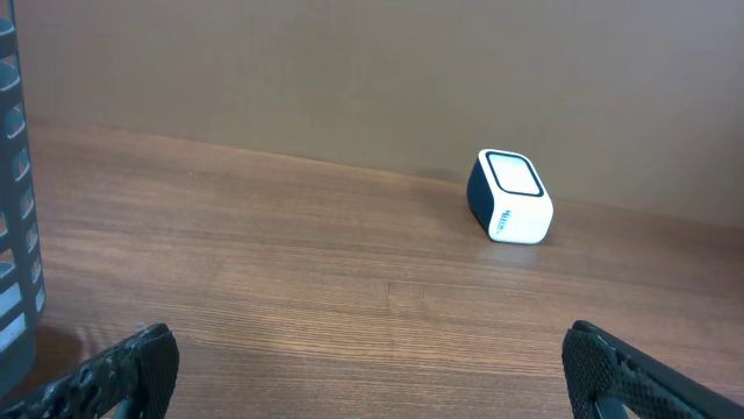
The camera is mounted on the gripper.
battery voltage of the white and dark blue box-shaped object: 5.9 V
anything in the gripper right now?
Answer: No, it's empty.
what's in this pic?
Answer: A small white and dark blue box-shaped object sits on a brown wood-grain surface, with part of a perforated grey container at the left edge and two dark gripper fingers at the bottom.
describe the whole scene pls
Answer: The camera looks over a brown wood-grain surface with a plain greyish-beige backdrop behind it. A small white and dark blue box-shaped object sits toward the back right, and a grey container with rows of holes is partly visible on the left. Two black textured gripper fingers poke in from the bottom corners, open with nothing between them.
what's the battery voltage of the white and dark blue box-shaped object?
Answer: 5.9 V
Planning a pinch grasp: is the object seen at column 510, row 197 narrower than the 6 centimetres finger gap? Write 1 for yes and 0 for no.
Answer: 0
